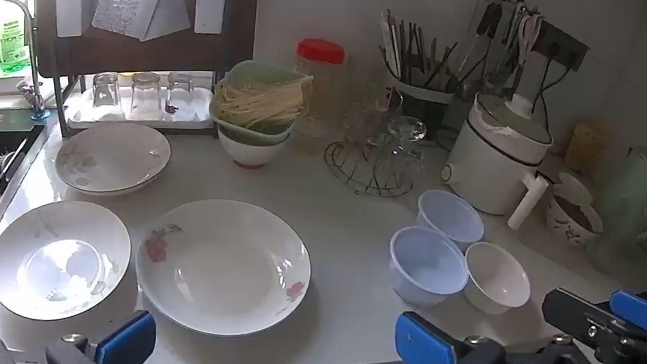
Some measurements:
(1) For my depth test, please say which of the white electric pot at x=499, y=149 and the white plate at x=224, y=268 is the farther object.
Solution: the white electric pot
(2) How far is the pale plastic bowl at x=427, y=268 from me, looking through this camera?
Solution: 528 mm
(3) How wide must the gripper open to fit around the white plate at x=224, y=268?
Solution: 200 mm
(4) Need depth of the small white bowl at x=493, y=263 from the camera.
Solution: 528 mm
